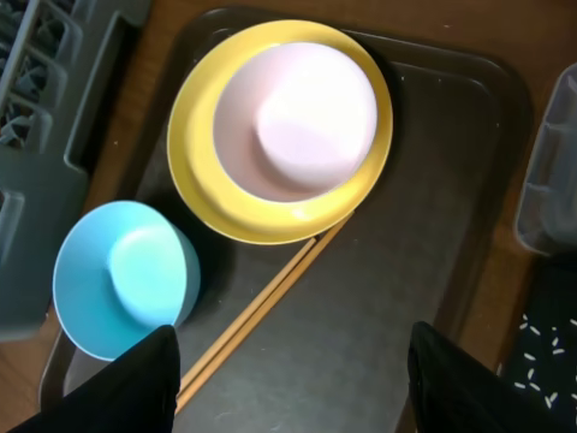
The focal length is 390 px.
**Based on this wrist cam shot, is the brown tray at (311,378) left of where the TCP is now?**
no

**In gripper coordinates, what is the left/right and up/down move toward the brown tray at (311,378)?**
0.018 metres to the right / 0.162 metres down

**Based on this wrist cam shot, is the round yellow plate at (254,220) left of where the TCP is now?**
yes

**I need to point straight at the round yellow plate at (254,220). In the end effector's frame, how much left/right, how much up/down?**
0.027 metres to the left / 0.065 metres down

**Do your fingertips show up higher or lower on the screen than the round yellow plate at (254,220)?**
lower

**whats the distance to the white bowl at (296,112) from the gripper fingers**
approx. 0.253 metres

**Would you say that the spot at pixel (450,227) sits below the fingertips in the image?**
no

